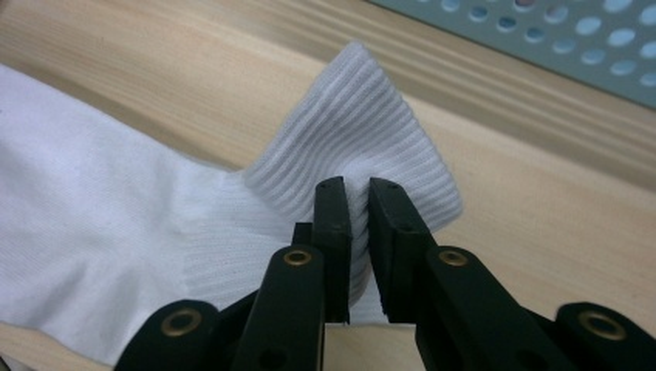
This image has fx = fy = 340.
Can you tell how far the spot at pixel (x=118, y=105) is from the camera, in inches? 6.5in
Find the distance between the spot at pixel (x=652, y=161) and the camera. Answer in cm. 15.8cm
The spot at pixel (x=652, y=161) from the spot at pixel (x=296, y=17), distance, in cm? 18.5cm
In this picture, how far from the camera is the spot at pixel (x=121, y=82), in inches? 6.6in
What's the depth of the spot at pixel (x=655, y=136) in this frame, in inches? 6.3in
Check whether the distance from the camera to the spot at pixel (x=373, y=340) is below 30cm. Yes
